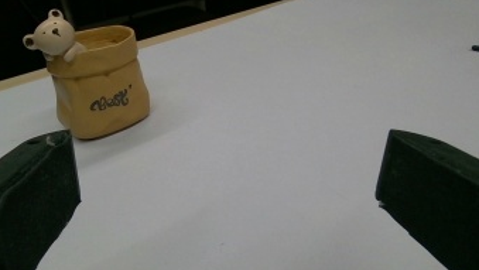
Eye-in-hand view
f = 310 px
The small bear at pixel (51, 38) and the tan paper-bag-shaped pot at pixel (103, 99): which of them is farther from the lens?
tan paper-bag-shaped pot

What does the tan paper-bag-shaped pot at pixel (103, 99) measure across (centimetres)?
7.2

